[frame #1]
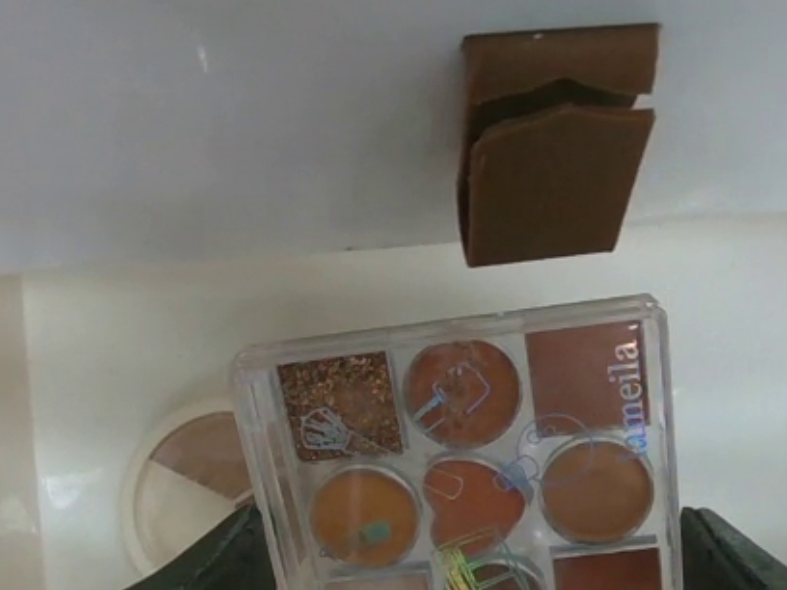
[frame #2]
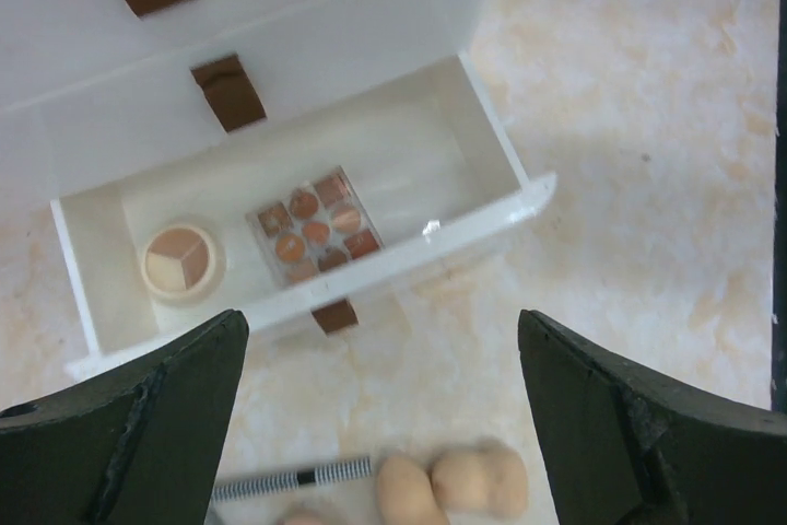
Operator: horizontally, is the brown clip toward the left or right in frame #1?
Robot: right
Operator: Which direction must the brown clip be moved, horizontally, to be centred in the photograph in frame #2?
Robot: right
